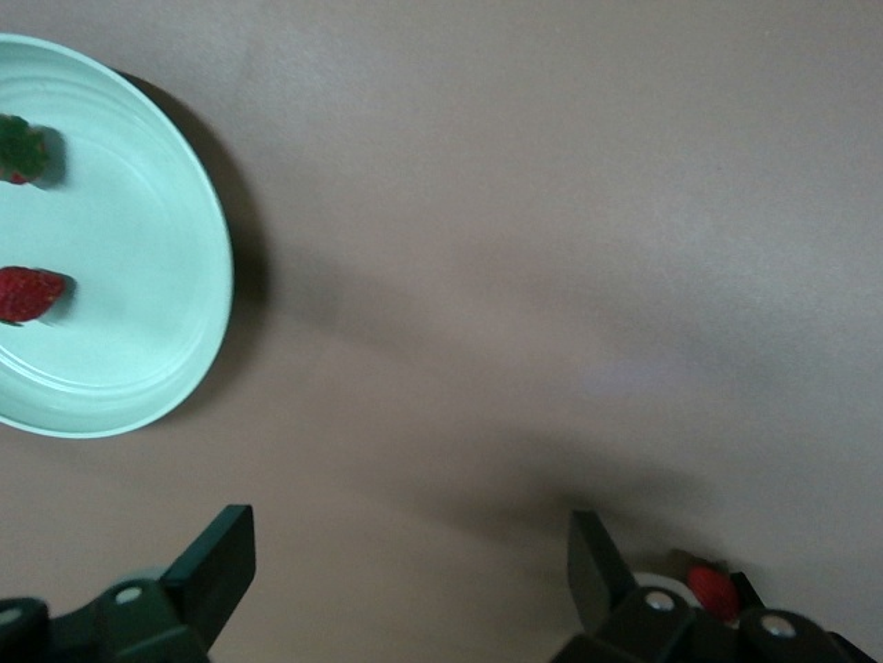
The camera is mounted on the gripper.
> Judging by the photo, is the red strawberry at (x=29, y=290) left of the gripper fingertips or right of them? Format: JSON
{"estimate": "left"}
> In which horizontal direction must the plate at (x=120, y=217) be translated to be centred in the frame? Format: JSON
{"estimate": "right"}
